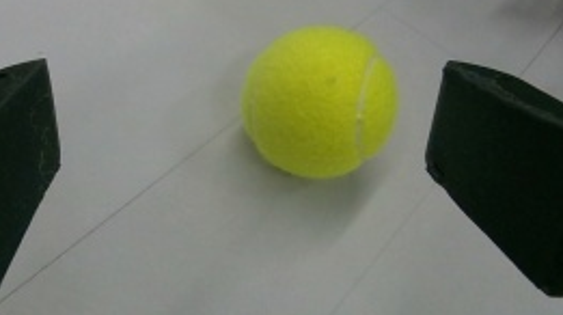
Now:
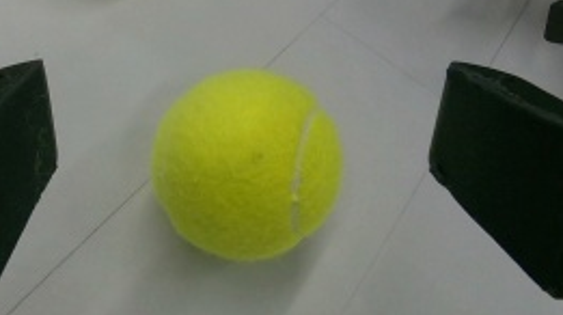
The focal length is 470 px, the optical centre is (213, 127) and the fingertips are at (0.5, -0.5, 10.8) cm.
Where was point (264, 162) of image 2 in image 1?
[336, 85]
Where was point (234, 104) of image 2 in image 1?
[313, 44]
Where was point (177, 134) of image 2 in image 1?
[268, 67]
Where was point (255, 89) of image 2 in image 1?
[331, 35]
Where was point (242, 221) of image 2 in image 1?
[317, 131]
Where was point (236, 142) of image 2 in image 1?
[315, 69]
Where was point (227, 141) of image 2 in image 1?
[308, 69]
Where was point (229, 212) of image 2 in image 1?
[307, 124]
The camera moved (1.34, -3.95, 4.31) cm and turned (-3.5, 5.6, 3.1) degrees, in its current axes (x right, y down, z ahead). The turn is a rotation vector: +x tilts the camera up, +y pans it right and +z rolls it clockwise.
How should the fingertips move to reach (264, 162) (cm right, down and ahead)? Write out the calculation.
Match in image 1: (336, 85)
Lens distortion: small
With the camera's turn undone = (336, 85) rotated by (3.5, -5.6, -3.1) degrees = (286, 52)
Parallax in y = 52 - 162 = -110 px
Pixels from centre = 52 - 127 = -75 px
Depth = (focal length * move down - pixels from centre * move ahead) / parallax = (470 * (-3.95) - (-75) * 4.31) / (-110) = (-1856.5 - (-323.25)) / (-110) = -1533.25 / (-110) = 13.9 cm
Right of the camera = (x - centre x) * depth / focal length = (264 - 213) * 13.9 / 470 = 1.5 cm
Down from the camera = (y - centre y) * depth / focal length = (162 - 127) * 13.9 / 470 = 1.0 cm
Offset = (right, down, depth) - fingertips = (1.5, 1.0, 13.9) - (0.5, -0.5, 10.8) = (1.0, 1.5, 3.1) cm
If I closed now, would that point be between the fingertips? no
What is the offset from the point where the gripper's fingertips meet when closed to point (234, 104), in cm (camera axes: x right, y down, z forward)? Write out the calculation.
Match in image 1: (313, 44)
Lens distortion: small
With the camera's turn undone = (313, 44) rotated by (3.5, -5.6, -3.1) degrees = (261, 11)
Parallax in y = 11 - 104 = -93 px
Pixels from centre = 11 - 127 = -116 px
Depth = (focal length * move down - pixels from centre * move ahead) / parallax = (470 * (-3.95) - (-116) * 4.31) / (-93) = (-1856.5 - (-499.96)) / (-93) = -1356.54 / (-93) = 14.6 cm
Right of the camera = (x - centre x) * depth / focal length = (234 - 213) * 14.6 / 470 = 0.7 cm
Down from the camera = (y - centre y) * depth / focal length = (104 - 127) * 14.6 / 470 = -0.7 cm
Offset = (right, down, depth) - fingertips = (0.7, -0.7, 14.6) - (0.5, -0.5, 10.8) = (0.2, -0.2, 3.8) cm
If I closed now, would that point be between the fingertips? no
